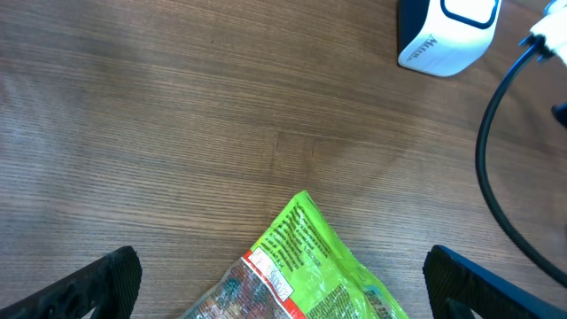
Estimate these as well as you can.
Operator: In the approach direction, what's the distance between the fingertips and the green packet? Answer in meters. Tell me briefly.
Robot: Something like 0.091m.
Operator: left/right + up/down from the gripper axis to the green packet
Answer in meters. Tell me briefly.
Robot: Roughly 0.011m right and 0.111m down.
